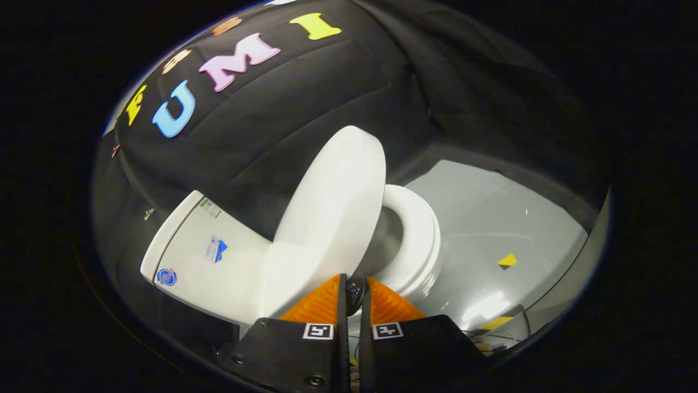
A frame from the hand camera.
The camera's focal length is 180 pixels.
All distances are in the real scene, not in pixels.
The estimated distance from point (370, 101) to point (209, 266) is 0.850 meters.
The camera sees point (480, 232) at a depth of 0.389 meters.
Between point (433, 166) and point (370, 101), the one that comes first in depth is point (370, 101).
Point (480, 232) lies at a distance from point (272, 207) of about 0.911 meters.
